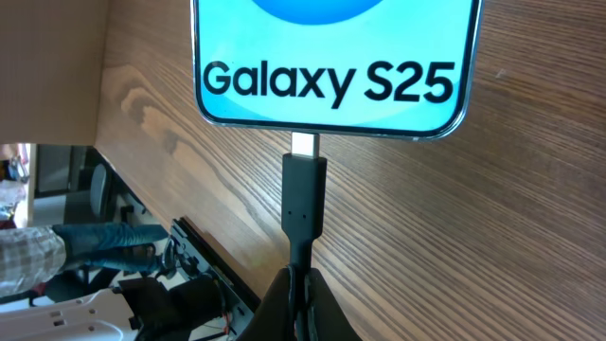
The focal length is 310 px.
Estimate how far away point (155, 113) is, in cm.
55.7
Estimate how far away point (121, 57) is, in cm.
62.2
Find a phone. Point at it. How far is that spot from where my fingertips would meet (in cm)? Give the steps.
Where the fingertips would meet: at (299, 282), depth ≈ 9.5 cm
Phone: at (337, 66), depth ≈ 7.4 cm
Ahead = object depth - fingertip depth = 7.4 - 9.5 = -2.1 cm
Right of the fingertips ≈ 0.9 cm
Down from the fingertips ≈ -6.0 cm
Total distance = √(ahead² + right² + down²) = √((-2.1)² + 0.9² + (-6.0)²) = 6.4 cm
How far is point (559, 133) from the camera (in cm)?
21.8
